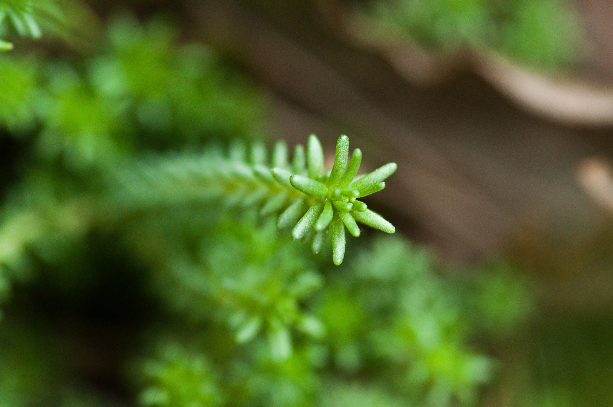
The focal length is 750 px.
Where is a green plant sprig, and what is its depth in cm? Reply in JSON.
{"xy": [269, 188], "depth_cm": 9.0}
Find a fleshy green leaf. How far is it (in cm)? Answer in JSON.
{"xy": [339, 160], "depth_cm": 7.8}
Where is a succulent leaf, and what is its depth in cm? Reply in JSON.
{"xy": [315, 157], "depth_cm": 8.2}
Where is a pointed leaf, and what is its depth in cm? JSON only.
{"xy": [337, 240], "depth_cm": 7.7}
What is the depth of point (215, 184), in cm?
10.1
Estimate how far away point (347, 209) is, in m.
0.08
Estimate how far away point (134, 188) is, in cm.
11.5
